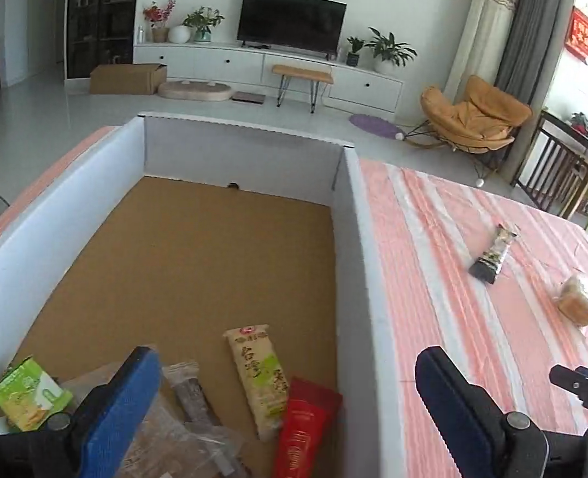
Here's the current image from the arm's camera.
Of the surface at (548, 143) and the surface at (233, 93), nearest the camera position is the surface at (548, 143).
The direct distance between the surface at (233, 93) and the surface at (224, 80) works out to 0.2 metres.
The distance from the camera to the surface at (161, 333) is 0.3 metres.
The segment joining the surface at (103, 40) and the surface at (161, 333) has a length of 3.3 metres.
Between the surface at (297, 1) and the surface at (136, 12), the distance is 1.4 metres.
